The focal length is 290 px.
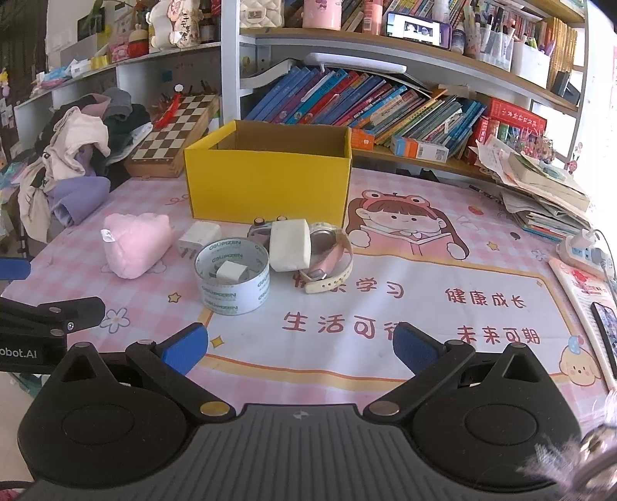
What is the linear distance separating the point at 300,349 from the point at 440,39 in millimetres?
686

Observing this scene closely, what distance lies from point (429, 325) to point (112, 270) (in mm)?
388

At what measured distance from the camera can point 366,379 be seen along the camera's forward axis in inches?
9.48

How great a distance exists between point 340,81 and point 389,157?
23.1 centimetres

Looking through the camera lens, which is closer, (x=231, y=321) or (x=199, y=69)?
(x=231, y=321)

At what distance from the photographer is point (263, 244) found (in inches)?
13.57

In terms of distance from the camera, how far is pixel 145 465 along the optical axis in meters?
0.04

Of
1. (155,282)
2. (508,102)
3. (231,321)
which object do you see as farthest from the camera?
(508,102)

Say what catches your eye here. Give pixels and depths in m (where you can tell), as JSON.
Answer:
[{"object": "phone", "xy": [607, 332]}, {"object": "pink watch", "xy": [328, 262], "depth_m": 0.334}, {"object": "white charger", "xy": [199, 237], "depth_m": 0.360}, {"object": "pink plush toy", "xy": [135, 245], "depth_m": 0.298}, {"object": "power strip", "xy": [586, 251]}, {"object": "white block", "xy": [290, 245], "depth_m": 0.315}]

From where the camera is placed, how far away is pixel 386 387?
0.770ft

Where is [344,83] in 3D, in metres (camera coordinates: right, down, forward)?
(0.112, -0.434, 0.620)

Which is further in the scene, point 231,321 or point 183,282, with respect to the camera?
point 183,282

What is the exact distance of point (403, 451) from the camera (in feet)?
0.13

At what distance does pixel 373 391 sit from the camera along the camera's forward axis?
0.23m

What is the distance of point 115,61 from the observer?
612 mm

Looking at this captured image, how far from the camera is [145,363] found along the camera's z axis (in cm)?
6.9

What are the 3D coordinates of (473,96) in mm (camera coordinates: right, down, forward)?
(512, -471, 634)

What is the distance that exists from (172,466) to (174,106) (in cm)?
78.6
